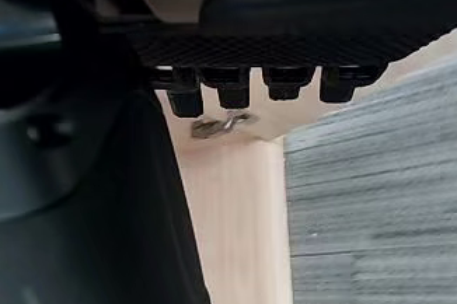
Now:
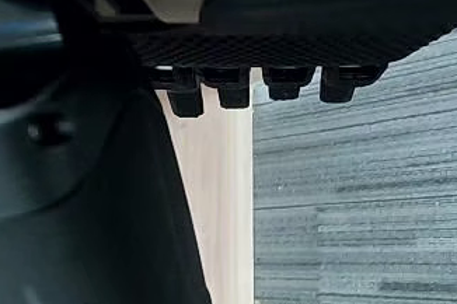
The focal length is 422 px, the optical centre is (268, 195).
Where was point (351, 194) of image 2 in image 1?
[388, 240]
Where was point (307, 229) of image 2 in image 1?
[345, 276]
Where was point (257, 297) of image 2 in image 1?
out of view
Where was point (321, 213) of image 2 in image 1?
[358, 260]
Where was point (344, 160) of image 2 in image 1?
[379, 207]
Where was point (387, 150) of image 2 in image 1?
[424, 196]
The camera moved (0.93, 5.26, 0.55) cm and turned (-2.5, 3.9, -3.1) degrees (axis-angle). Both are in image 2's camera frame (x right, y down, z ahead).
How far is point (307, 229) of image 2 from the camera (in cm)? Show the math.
In image 1: (345, 276)
Lens distortion: small
Corrected for the turn = (345, 276) rotated by (2.5, -3.9, 3.1) degrees = (311, 260)
Disparity in y = 260 - 229 = 31 px
Pixels from centre = 260 - 195 = 65 px
Depth = (focal length · move down - pixels from centre · move ahead) / disparity = (422 · 5.26 - 65 · 0.55) / 31 = (2219.72 - 35.75) / 31 = 2183.97 / 31 = 70.5 cm
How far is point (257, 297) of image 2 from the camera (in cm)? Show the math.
In image 1: out of view, so can't triangulate
Depth by eye ≈ 72.6 cm
